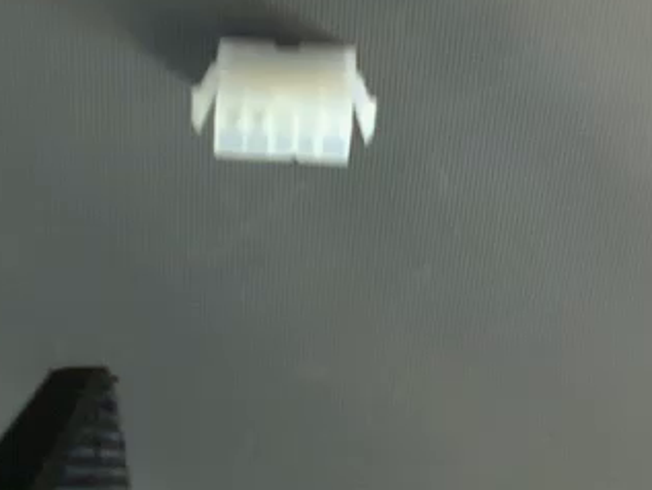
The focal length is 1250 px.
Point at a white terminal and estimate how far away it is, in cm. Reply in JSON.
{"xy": [288, 103], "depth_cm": 20.4}
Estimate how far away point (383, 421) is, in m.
0.26
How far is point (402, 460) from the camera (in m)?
0.26
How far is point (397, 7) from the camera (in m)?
0.22
